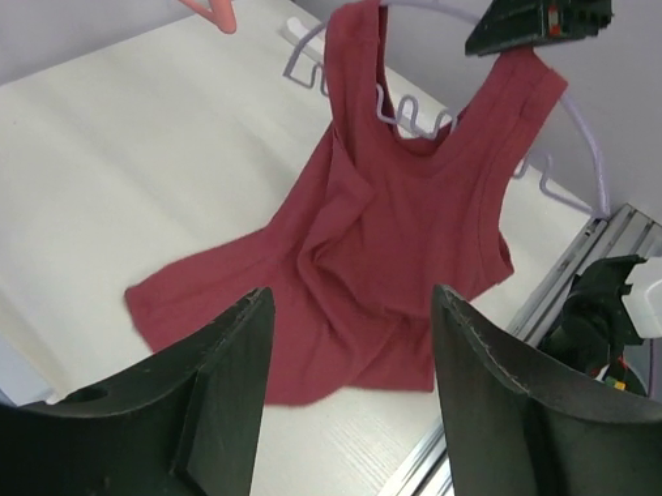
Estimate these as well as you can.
The surface at (161, 55) — depth?
~78.1 cm
What depth does the camera see the surface at (170, 471) at?
~6.9 cm
i need the depth for the surface at (256, 347)
~12.4 cm
Between the surface at (182, 299) and the surface at (195, 362), which is at greater depth?
The surface at (182, 299)
Of the surface at (295, 449) and the surface at (92, 72), which has the smaller depth?
The surface at (295, 449)
how far apart the surface at (92, 72) and the surface at (182, 299)
~40.2 cm
